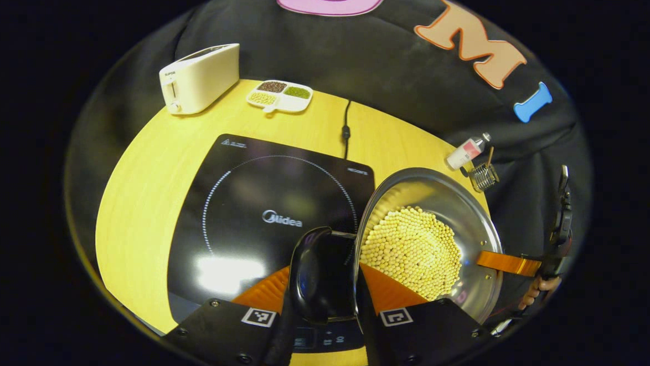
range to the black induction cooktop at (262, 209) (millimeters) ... 205
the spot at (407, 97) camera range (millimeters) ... 423
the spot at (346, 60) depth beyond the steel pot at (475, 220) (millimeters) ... 160
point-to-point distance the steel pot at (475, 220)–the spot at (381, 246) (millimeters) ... 163
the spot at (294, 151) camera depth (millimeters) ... 264
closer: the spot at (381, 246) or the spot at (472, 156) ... spot at (381, 246)
